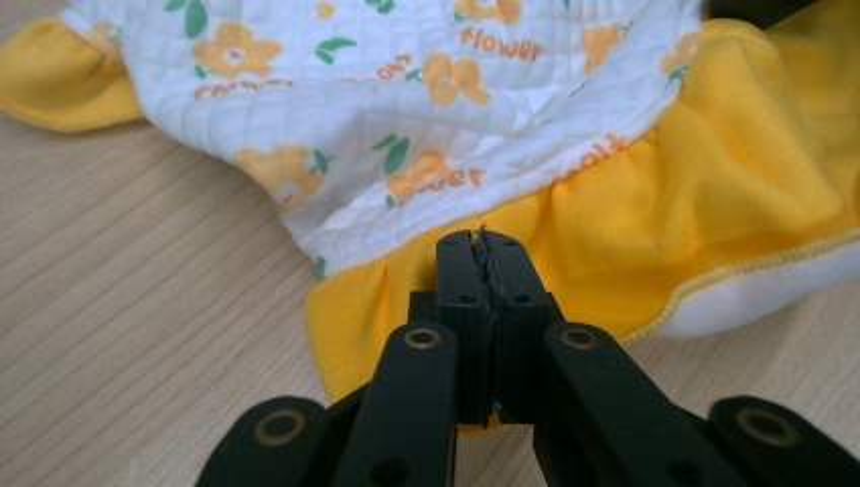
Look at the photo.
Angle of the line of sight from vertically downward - 25°
